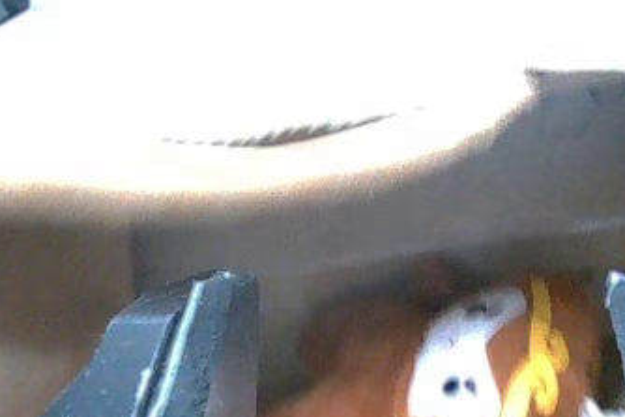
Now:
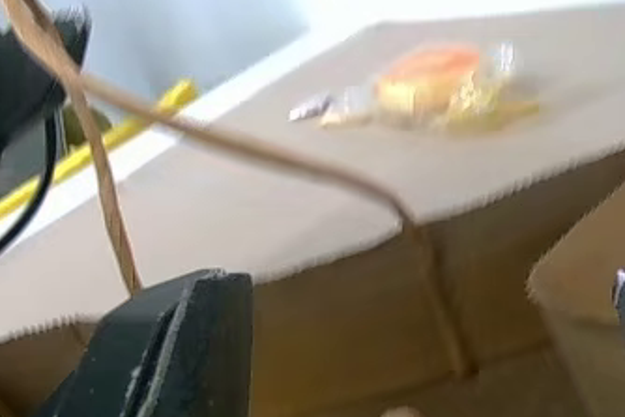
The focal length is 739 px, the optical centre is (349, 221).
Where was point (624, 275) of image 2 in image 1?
on the gripper
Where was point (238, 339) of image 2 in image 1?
on the gripper
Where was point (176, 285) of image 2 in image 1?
on the gripper
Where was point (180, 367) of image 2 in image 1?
on the gripper
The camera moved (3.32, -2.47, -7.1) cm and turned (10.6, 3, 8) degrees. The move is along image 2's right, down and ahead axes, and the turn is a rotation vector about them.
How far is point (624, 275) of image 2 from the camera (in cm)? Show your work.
Match in image 1: it moves with the camera, so can't triangulate
Depth by eye ~ 10.3 cm
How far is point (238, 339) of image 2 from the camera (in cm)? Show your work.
Match in image 1: it moves with the camera, so can't triangulate
Depth by eye ~ 8.7 cm
